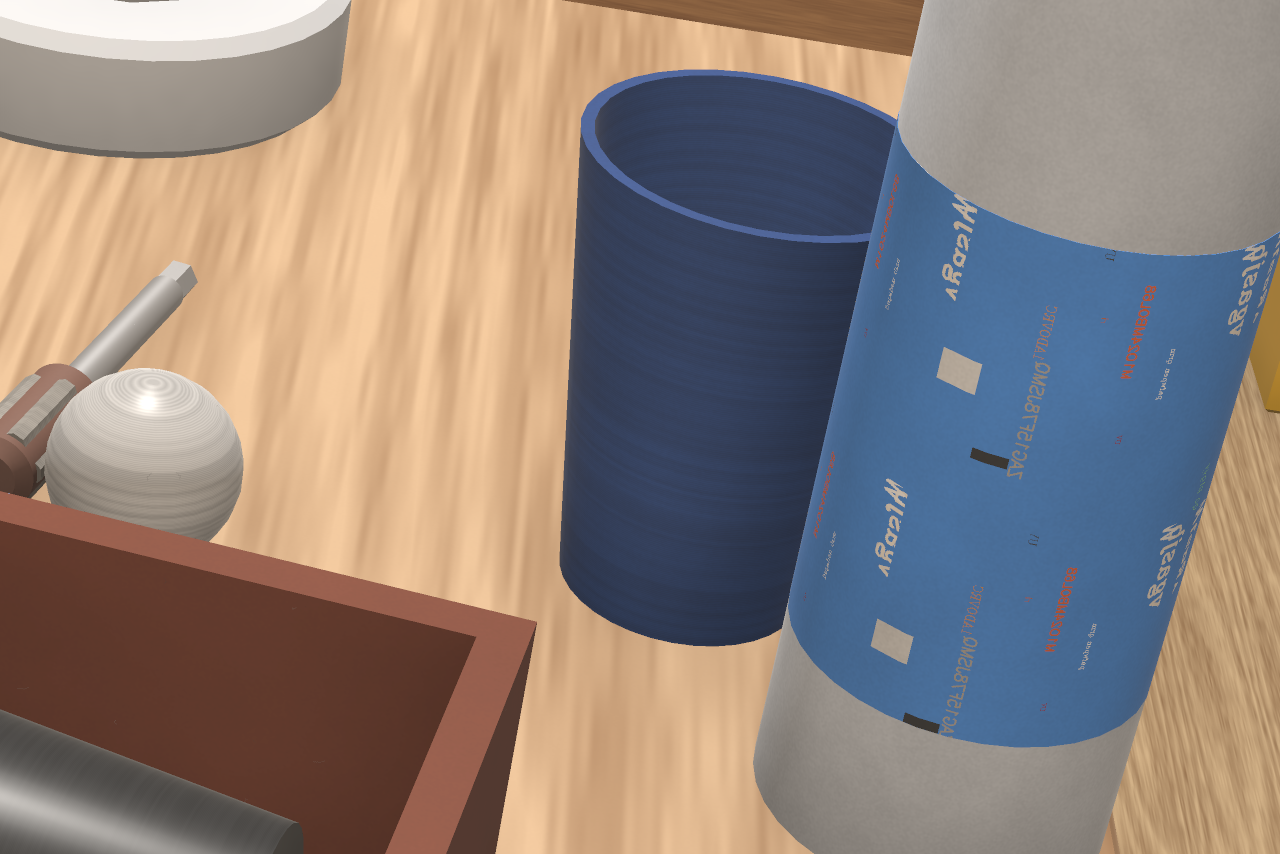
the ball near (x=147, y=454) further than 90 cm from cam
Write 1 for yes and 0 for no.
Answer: 0
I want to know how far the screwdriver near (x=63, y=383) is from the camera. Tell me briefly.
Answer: Around 72.9 cm.
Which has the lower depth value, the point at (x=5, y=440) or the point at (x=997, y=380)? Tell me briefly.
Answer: Going with the point at (x=997, y=380).
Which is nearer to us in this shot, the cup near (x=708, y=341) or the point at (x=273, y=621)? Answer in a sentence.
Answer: The nearer one is the point at (x=273, y=621).
